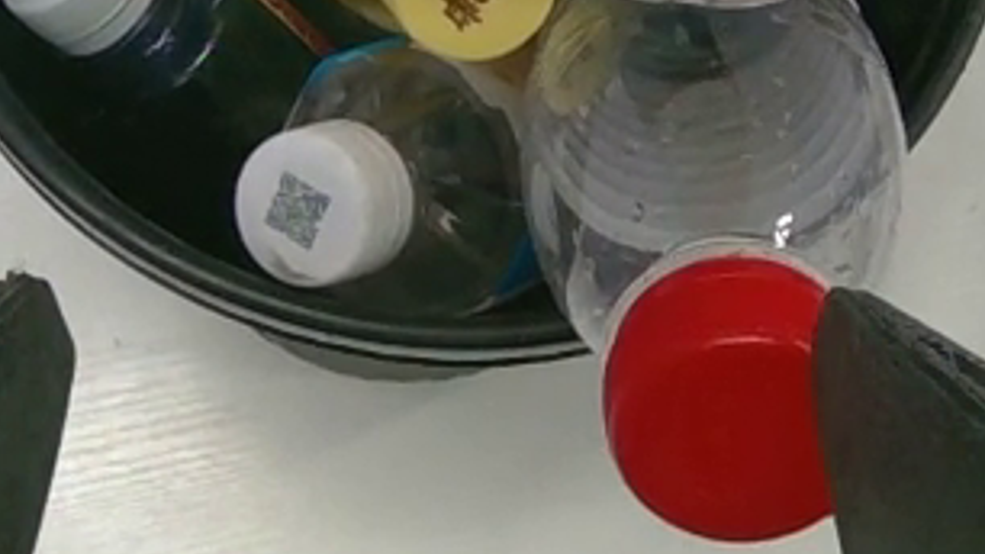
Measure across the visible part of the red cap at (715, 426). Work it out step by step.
Real size ≈ 3.3 cm
Edges: (713, 256), (717, 539)
Size in the image = √((717 - 713)² + (539 - 256)²) = 283 px
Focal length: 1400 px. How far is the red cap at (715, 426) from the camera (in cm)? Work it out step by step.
Distance from the camera = focal length × real size / size in the image = 1400 × 3.3 / 283 = 16.3 cm
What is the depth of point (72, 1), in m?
0.300
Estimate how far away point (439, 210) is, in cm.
27.1
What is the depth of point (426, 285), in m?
0.270
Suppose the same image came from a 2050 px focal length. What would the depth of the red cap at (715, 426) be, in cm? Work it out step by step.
Distance from the camera = focal length × real size / size in the image = 2050 × 3.3 / 283 = 23.9 cm
